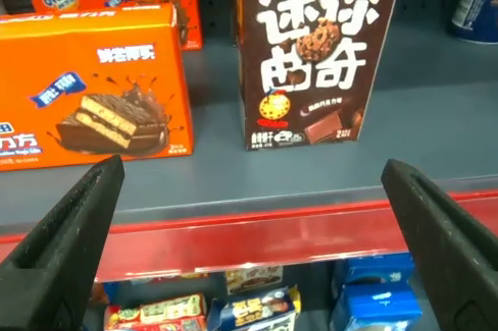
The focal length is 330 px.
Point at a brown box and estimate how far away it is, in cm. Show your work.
Pixel: (314, 66)
Edges: (240, 75), (375, 75)
Size in pixels = 375 - 240 = 135 px
Physical size ≈ 9.3 cm
Depth = focal length · physical size / size in pixels = 330 · 9.3 / 135 = 22.7 cm
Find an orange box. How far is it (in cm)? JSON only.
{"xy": [53, 92], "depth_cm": 22.0}
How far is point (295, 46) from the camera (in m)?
0.21
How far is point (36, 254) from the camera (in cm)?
8.2
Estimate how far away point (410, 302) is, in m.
0.48
